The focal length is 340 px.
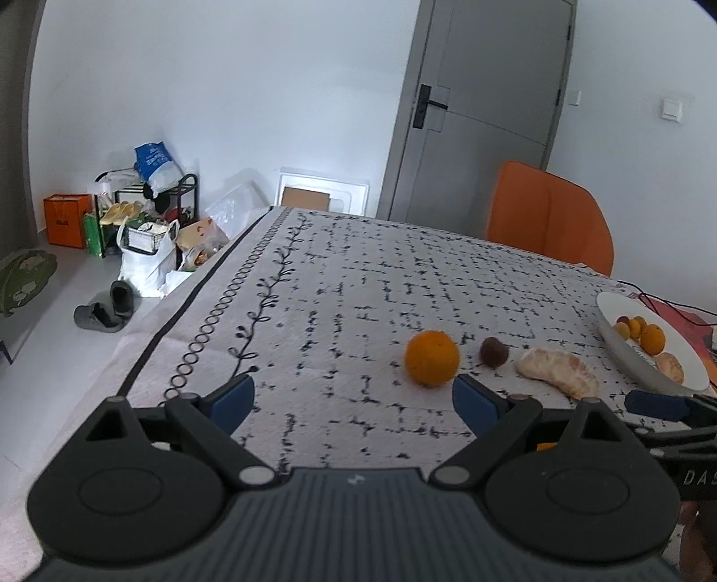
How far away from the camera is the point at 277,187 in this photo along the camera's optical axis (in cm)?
165.6

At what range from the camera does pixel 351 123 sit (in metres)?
1.498

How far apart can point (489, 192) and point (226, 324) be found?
1.733 metres

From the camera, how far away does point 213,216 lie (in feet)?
4.885

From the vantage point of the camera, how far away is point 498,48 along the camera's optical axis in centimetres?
123.5

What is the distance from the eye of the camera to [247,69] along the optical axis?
4.369ft

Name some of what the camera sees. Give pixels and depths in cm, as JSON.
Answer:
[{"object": "grey door", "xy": [484, 107], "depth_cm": 141.1}, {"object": "rack", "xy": [193, 190], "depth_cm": 160.2}, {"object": "orange chair", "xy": [549, 219], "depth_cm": 80.5}, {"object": "dark red fruit", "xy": [494, 352], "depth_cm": 25.0}, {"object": "white plate", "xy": [628, 354], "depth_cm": 25.4}]

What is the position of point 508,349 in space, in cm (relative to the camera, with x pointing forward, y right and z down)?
(27.9, 13.9, 4.6)

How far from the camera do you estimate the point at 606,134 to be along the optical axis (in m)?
1.040

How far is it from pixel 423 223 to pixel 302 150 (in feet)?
2.435

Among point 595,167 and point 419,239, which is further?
point 595,167

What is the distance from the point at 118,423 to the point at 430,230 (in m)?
0.516

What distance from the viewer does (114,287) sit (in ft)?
4.178

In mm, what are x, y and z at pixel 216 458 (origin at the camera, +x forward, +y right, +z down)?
(63, -30, 35)

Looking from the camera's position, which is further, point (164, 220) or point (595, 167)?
point (164, 220)

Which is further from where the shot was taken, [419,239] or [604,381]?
[419,239]

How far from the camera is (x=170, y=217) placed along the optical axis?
151.8 centimetres

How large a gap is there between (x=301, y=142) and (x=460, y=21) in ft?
3.490
